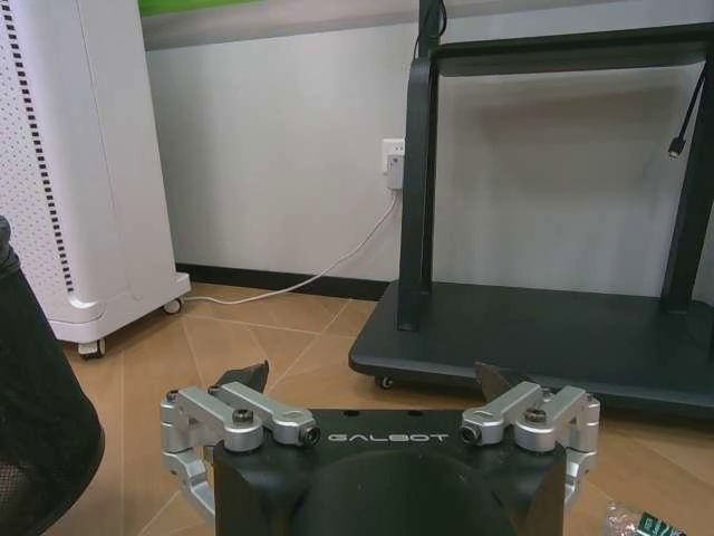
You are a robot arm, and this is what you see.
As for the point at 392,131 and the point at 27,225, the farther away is the point at 392,131.
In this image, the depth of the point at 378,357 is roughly 75 centimeters.
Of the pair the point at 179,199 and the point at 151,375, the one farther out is the point at 179,199.
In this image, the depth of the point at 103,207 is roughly 88 centimeters.
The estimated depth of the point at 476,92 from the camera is 99 centimeters.
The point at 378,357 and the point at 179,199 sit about 90 centimeters from each other.
